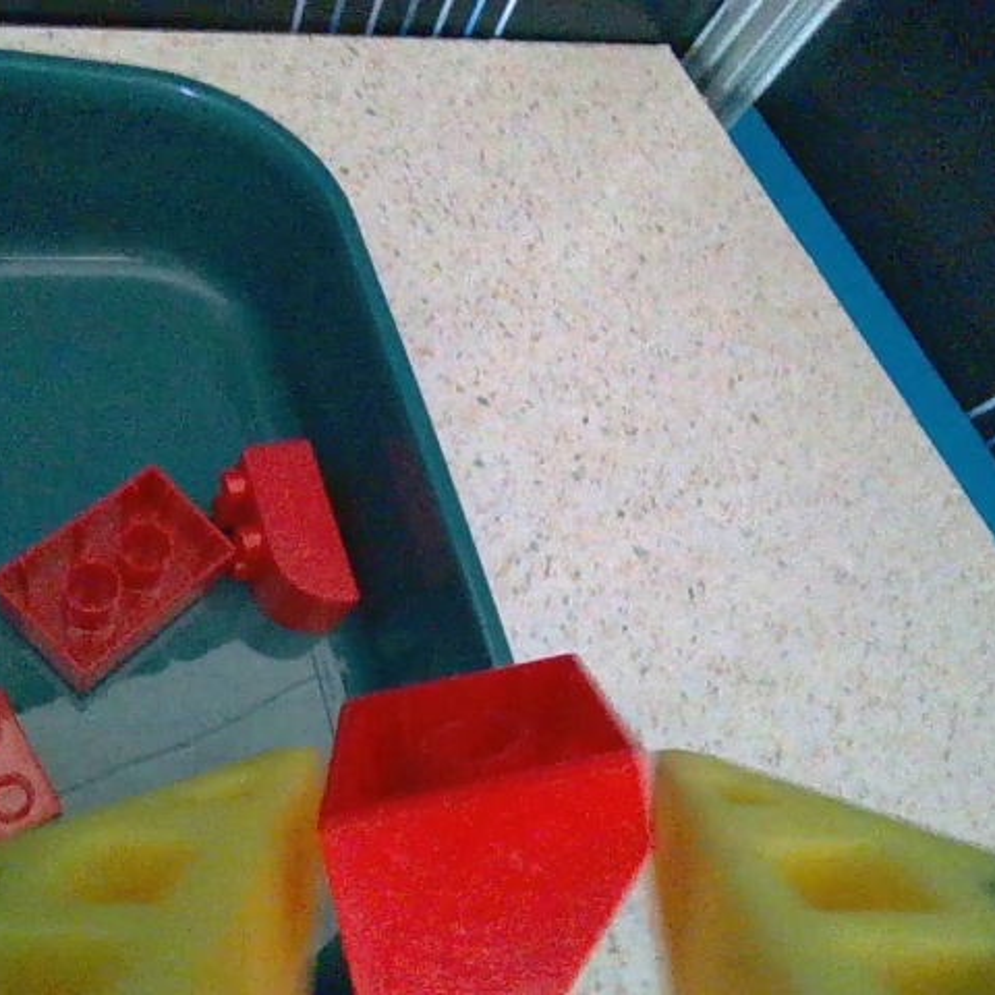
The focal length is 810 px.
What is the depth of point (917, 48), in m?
0.421
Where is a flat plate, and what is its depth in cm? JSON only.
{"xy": [100, 571], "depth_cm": 19.5}
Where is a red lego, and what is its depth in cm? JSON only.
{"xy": [477, 830], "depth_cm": 8.4}
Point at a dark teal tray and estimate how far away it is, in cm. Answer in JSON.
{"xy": [411, 415], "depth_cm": 20.1}
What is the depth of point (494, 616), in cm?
18.7
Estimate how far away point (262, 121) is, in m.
0.222
